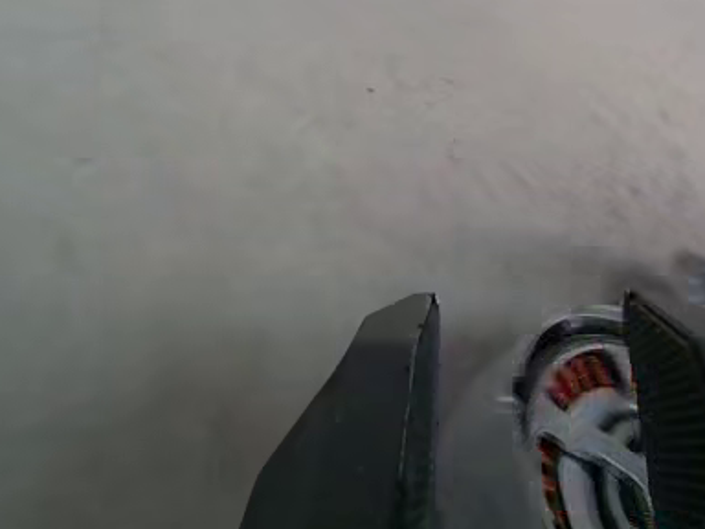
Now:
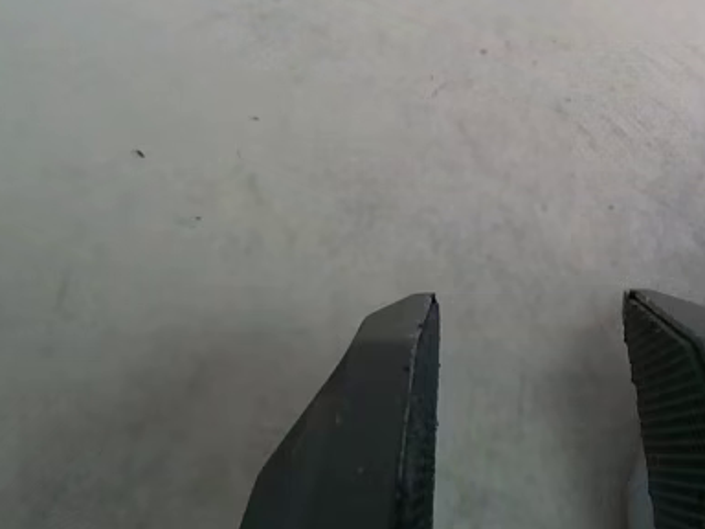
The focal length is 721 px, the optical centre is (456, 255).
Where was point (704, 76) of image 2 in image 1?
[610, 124]
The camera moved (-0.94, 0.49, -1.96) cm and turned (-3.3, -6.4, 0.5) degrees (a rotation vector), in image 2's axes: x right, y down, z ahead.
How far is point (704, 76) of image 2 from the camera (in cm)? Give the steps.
Match in image 1: (610, 124)
Lens distortion: small
Without the rotation = (610, 124) rotated by (3.3, 6.4, -0.5) degrees = (698, 74)
Shift in x = 698 - 704 = -6 px, too small to triangulate
Depth by eye ≈ 27.3 cm
